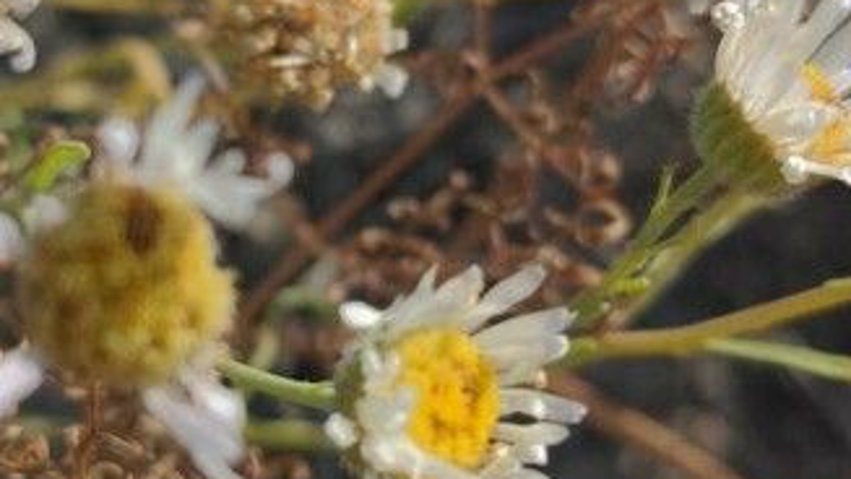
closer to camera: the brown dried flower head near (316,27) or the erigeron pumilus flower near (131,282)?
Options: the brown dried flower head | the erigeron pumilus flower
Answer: the erigeron pumilus flower
